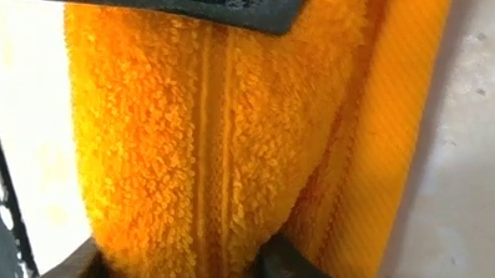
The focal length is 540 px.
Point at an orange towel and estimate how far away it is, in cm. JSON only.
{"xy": [247, 129], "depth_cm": 10.5}
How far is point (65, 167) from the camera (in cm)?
21.6
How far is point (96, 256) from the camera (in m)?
0.112
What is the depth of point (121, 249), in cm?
11.0
